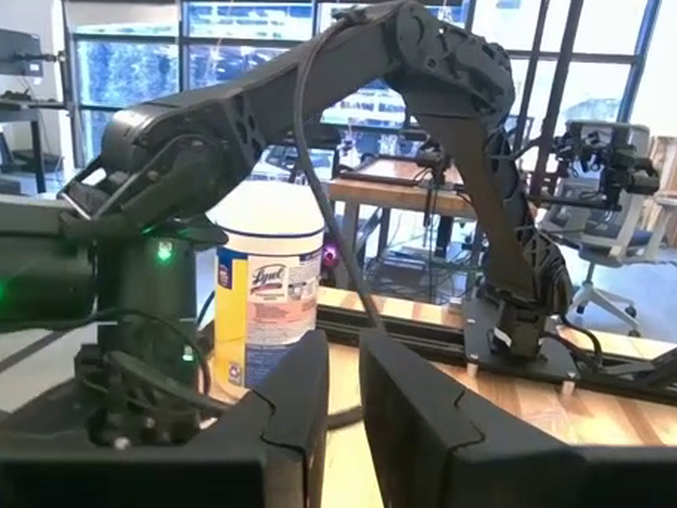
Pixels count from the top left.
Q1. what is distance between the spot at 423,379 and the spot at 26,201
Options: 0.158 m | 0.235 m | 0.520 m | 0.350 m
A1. 0.235 m

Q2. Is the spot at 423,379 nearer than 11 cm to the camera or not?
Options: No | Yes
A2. Yes

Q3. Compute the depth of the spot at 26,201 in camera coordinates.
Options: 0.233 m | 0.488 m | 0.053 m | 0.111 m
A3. 0.233 m

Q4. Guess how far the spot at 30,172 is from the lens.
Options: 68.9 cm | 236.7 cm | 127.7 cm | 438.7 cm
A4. 438.7 cm

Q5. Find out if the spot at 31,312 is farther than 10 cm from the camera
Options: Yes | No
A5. Yes

